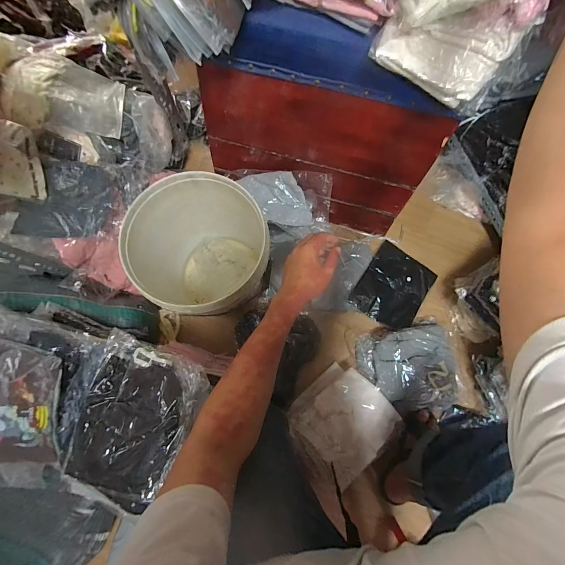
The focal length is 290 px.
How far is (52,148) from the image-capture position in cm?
74.2

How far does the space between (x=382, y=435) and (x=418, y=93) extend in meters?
0.793

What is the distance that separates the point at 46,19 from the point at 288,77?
96.0 centimetres

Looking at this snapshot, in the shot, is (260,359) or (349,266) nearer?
(260,359)

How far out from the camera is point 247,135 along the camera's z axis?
2.586ft

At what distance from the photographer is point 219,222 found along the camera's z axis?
83.1 centimetres

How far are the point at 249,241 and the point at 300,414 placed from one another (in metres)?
0.513

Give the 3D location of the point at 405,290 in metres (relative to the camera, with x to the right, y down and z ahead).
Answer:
(0.392, 0.025, 0.921)

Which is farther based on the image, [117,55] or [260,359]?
[117,55]

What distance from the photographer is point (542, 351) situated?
0.192 metres

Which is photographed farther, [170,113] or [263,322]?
[170,113]

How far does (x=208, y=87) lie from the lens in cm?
68.2

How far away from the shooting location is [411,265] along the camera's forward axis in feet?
3.150

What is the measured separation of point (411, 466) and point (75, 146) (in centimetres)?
116.7

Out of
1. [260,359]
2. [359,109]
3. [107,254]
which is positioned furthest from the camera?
[107,254]

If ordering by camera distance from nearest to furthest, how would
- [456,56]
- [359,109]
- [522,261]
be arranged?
[522,261], [456,56], [359,109]

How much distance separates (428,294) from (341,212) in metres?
0.400

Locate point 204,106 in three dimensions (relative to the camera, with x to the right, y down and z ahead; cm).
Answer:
(-19.8, -44.5, 73.3)

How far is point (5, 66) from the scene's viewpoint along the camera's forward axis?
0.709m

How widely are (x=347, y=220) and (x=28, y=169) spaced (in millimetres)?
905

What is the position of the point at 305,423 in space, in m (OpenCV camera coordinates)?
(0.060, 0.359, 0.739)

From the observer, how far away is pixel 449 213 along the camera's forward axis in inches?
38.49

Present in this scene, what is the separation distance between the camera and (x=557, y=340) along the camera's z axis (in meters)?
0.188
